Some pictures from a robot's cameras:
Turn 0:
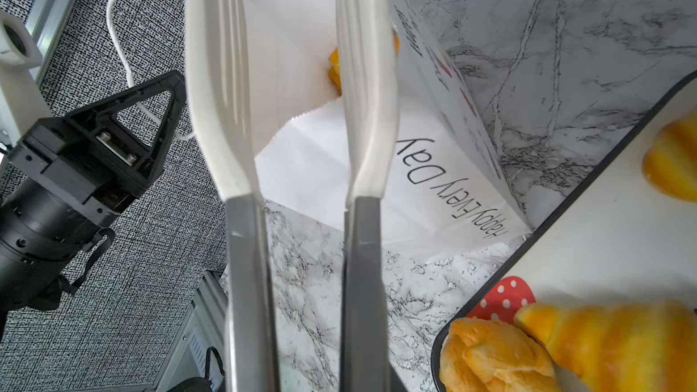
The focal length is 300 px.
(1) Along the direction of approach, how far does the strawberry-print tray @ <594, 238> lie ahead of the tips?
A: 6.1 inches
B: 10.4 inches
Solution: A
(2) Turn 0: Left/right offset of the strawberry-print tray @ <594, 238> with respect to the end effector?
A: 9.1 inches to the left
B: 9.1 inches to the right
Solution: B
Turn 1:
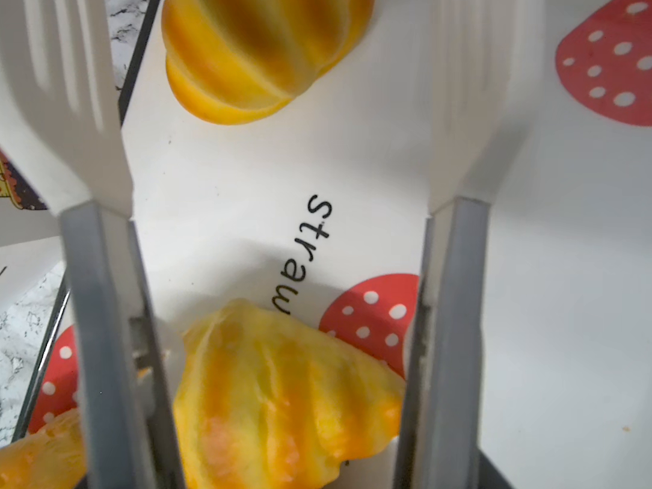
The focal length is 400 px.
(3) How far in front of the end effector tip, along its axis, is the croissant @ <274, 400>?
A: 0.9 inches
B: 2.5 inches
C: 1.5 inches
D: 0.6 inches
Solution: C
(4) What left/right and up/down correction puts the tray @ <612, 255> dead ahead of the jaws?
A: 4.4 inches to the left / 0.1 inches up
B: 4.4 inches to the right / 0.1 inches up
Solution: B
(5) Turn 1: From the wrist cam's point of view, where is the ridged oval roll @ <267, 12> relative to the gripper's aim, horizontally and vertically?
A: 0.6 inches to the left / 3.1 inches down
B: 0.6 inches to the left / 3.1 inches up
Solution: B
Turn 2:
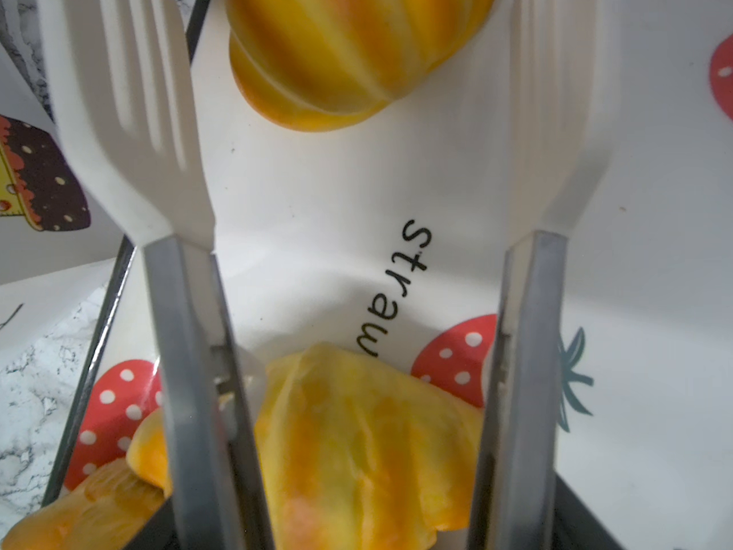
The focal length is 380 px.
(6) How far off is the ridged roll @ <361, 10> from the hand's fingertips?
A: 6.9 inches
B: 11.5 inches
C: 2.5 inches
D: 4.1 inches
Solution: D
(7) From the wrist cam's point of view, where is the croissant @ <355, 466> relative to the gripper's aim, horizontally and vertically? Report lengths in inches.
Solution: 0.5 inches to the left / 0.8 inches down
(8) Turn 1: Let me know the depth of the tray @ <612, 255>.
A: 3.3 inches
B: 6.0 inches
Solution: B
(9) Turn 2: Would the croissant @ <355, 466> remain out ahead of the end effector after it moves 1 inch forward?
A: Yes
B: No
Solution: B
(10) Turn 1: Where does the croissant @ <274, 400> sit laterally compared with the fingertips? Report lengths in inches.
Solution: 0.6 inches to the left
